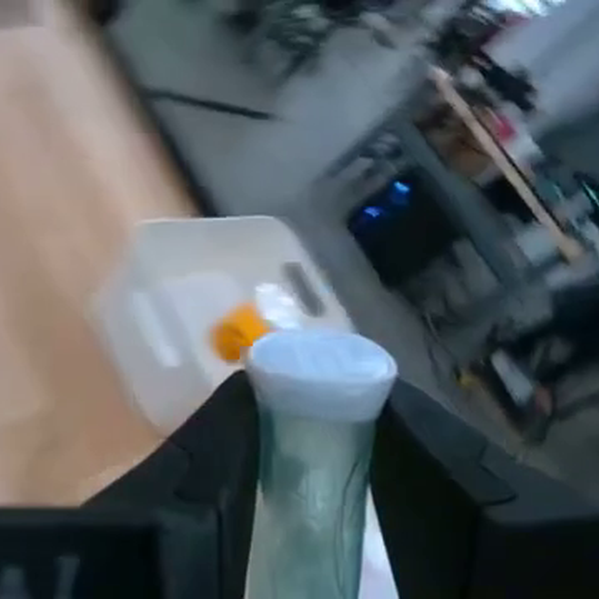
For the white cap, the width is 24 mm.
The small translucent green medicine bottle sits 89 mm from the camera.
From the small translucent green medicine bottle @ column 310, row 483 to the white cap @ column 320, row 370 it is 20 mm.
